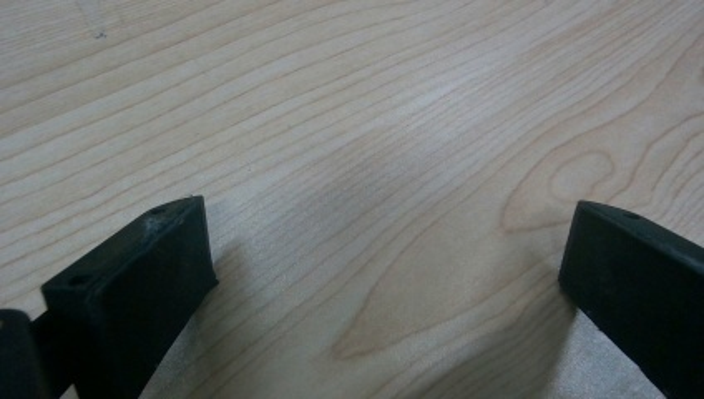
1. what is distance of the point at 669,62 to the camera
(in mm)
Roughly 128 millimetres.
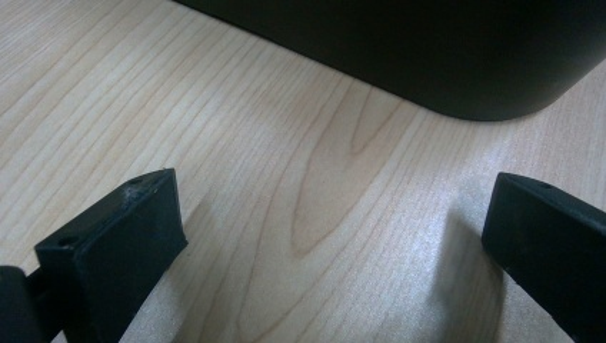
2. what is distance of the point at 473,235 to the camera
(in mm)
Roughly 95 millimetres.
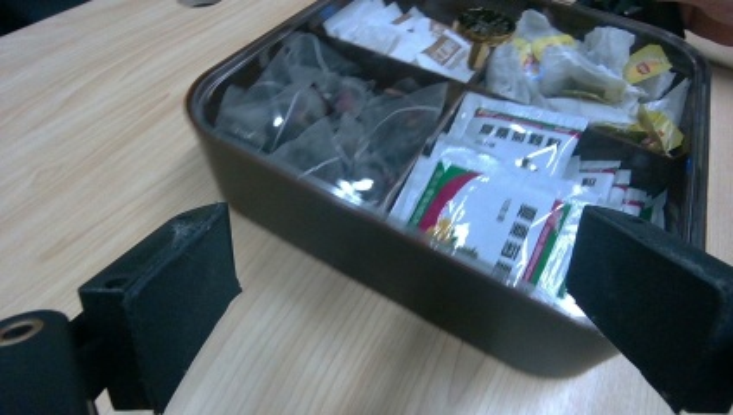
3. what is distance of the point at 18,225 to the camera
(in mm)
Roughly 220 millimetres.
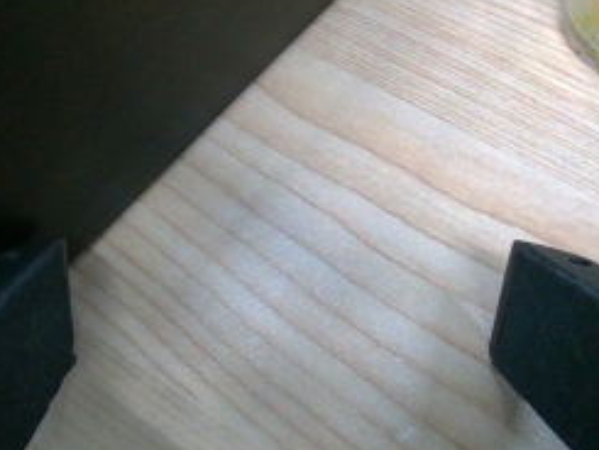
4. what is distance of the point at 487,272 to the camera
(in mm)
Roughly 113 millimetres.
